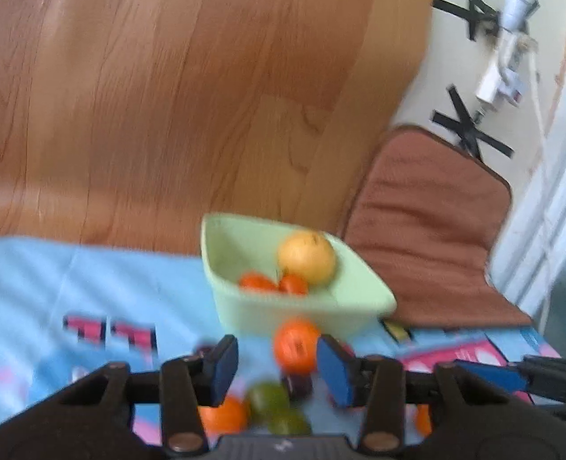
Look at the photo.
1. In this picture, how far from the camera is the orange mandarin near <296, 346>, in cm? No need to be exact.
23 centimeters.
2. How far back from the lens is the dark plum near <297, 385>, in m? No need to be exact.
0.20 meters.
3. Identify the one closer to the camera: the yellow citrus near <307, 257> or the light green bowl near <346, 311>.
The light green bowl.
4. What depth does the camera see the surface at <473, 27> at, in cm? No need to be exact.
38 centimeters.
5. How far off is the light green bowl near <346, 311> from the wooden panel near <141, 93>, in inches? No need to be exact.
12 inches.
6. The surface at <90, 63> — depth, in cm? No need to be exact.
27 centimeters.
